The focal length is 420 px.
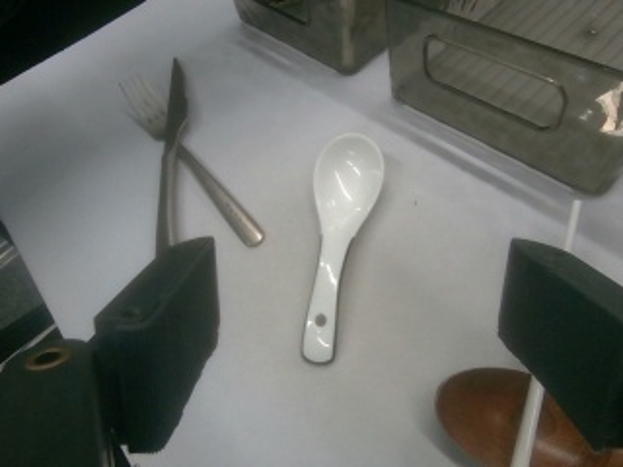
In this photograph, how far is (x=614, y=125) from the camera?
0.613 ft

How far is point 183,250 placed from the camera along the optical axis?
93mm

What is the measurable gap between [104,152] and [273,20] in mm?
172

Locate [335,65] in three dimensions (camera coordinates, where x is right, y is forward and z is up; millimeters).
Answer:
(19, 322, 128)

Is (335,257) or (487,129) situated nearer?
(335,257)

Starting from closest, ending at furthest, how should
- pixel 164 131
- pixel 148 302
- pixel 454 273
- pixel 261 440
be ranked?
1. pixel 148 302
2. pixel 261 440
3. pixel 454 273
4. pixel 164 131

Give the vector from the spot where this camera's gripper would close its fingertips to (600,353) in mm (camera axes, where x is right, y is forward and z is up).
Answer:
(37, -43, -13)

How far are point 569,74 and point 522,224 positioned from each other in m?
0.08

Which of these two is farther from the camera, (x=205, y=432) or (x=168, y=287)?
(x=205, y=432)

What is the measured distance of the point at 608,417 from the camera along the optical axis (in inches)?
2.68

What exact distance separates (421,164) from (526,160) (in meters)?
0.06

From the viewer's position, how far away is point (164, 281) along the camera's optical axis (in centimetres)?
7.8

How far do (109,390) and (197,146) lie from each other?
0.27 m

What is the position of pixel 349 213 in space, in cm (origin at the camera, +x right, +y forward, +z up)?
(2.2, 24.2, 1.2)

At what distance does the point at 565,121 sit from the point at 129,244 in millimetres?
261

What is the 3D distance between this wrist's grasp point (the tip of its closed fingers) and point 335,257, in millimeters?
113

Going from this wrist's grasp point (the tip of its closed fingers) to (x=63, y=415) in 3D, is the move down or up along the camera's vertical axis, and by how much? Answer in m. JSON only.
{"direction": "down", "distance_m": 0.016}

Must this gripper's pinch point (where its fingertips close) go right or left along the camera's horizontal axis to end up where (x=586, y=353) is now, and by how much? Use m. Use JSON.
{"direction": "right", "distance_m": 0.036}

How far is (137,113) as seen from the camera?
34.3cm

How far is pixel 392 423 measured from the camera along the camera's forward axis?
188 mm

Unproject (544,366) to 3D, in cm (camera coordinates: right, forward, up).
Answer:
(4.7, 8.3, -2.7)

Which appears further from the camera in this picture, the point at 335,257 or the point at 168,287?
the point at 335,257

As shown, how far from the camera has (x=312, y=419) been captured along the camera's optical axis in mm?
196

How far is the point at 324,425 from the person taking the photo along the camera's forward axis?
19.4cm

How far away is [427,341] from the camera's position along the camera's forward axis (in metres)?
0.20

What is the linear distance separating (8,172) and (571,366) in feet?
1.32

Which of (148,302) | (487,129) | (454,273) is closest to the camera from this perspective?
(148,302)
